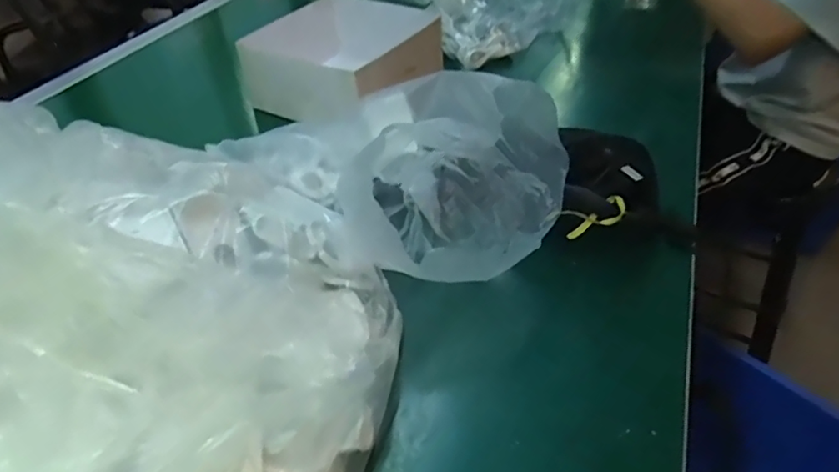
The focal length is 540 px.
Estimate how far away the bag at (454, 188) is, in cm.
49.5
